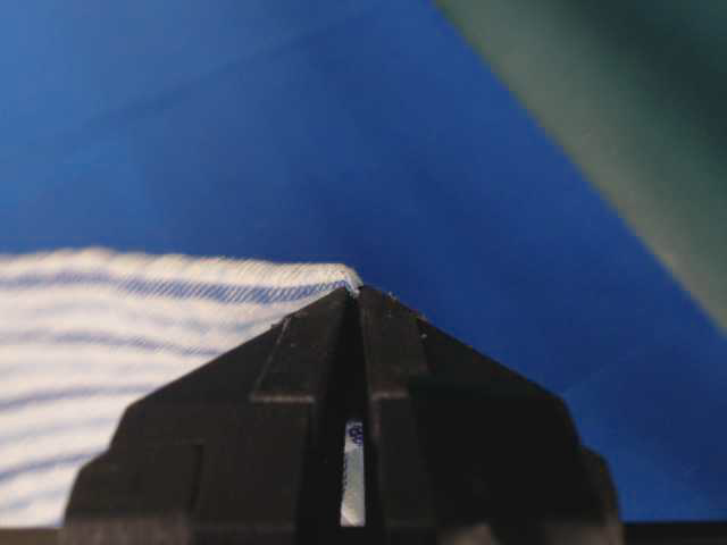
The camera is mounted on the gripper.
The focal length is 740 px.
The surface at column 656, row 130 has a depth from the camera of 0.377 metres.
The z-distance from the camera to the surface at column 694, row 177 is 0.360 metres.
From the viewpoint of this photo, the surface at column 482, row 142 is 0.402 metres away.
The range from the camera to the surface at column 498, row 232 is 0.370 metres.
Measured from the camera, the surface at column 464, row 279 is 0.358 metres away.
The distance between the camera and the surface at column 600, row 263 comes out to 0.357 metres.
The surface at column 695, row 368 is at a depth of 0.327 metres.
